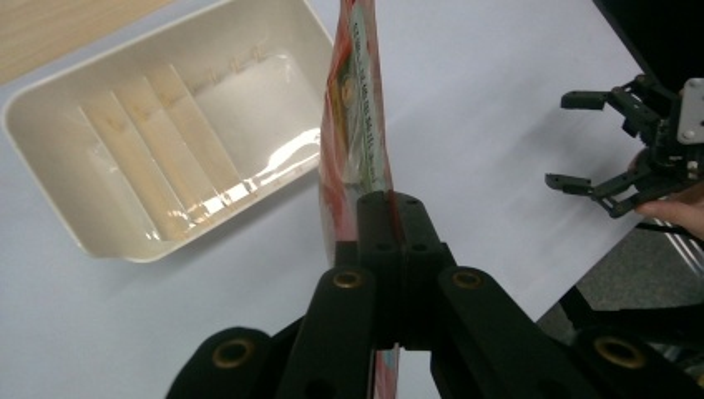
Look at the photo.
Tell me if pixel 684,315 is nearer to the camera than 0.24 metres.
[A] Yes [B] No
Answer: B
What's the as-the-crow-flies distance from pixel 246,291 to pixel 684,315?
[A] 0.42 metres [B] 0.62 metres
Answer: B
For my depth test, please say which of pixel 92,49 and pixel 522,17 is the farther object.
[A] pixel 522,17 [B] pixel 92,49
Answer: A
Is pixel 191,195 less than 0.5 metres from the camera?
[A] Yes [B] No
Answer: A
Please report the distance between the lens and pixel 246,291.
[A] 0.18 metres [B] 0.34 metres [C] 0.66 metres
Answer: B
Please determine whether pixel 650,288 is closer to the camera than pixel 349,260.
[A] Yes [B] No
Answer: B
